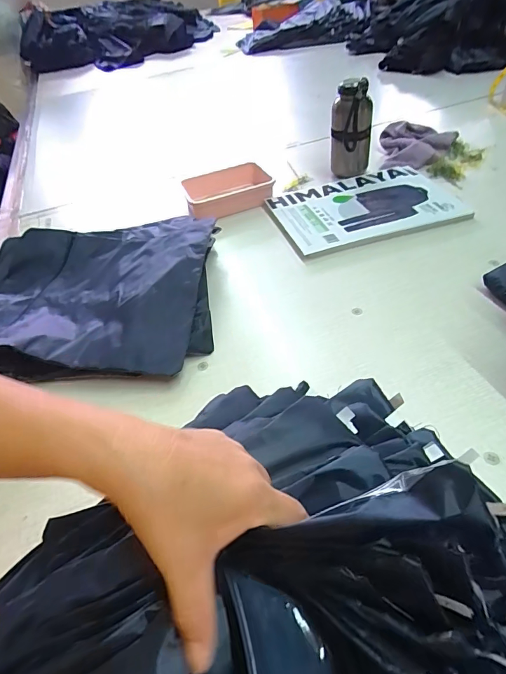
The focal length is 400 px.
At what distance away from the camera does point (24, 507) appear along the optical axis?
0.400 metres

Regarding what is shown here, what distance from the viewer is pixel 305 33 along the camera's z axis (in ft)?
6.869

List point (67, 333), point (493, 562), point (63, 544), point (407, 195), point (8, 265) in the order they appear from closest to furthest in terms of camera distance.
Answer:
point (493, 562), point (63, 544), point (67, 333), point (8, 265), point (407, 195)

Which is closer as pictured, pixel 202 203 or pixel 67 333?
pixel 67 333

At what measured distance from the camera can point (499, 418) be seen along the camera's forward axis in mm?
409

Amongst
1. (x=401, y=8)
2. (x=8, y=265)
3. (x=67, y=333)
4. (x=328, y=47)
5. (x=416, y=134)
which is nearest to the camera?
(x=67, y=333)

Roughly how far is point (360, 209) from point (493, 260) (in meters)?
0.239

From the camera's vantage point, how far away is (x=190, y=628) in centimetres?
20.9

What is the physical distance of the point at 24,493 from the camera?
0.412 m

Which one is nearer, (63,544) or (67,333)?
(63,544)

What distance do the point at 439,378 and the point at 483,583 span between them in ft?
0.755

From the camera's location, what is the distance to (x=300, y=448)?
31.4cm

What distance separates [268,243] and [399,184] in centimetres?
31.4

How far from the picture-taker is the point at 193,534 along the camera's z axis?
211mm

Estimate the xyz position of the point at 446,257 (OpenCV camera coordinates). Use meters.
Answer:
(0.291, -0.119, 0.607)

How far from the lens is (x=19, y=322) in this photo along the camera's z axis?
0.544 m

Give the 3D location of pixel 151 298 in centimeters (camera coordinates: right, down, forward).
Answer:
(-13.6, -5.1, 53.9)

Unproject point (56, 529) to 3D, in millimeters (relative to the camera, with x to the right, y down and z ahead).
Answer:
(-154, 150, 316)

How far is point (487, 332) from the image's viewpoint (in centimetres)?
49.4

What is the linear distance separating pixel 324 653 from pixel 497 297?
1.535 feet

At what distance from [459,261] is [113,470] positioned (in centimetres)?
56.9

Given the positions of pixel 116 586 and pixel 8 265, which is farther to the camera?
pixel 8 265

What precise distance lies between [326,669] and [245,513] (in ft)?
0.315
